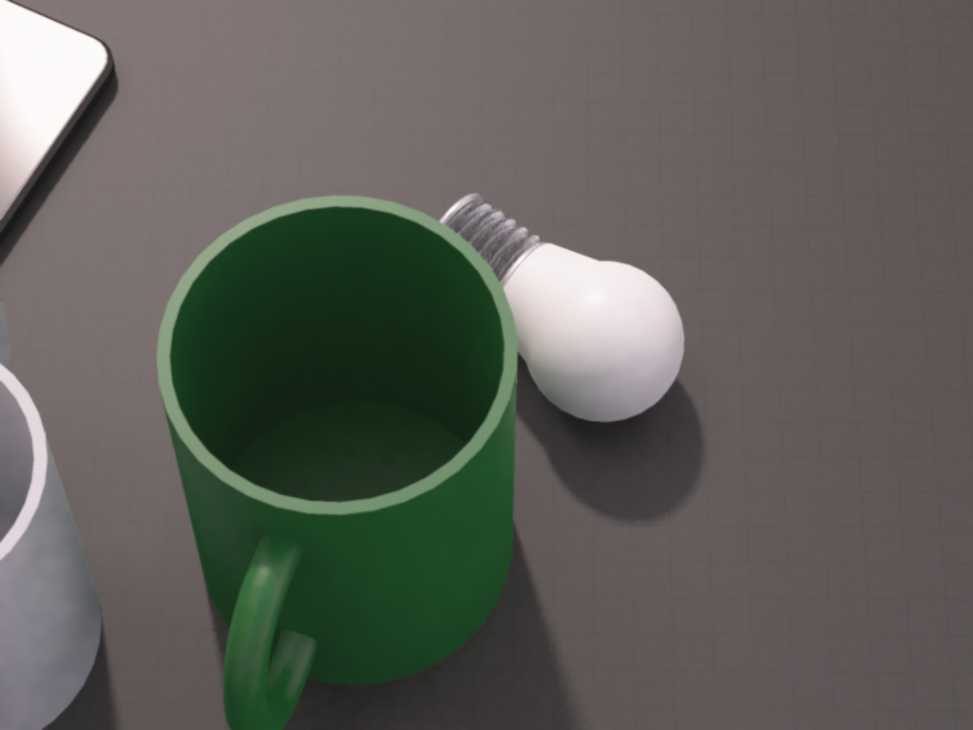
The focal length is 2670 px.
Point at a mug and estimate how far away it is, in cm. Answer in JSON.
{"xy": [342, 409], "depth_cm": 72.3}
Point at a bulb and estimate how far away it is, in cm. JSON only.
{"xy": [578, 317], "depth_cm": 69.4}
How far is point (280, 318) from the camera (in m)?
0.67
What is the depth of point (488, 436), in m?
0.60
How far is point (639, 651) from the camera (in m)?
0.69
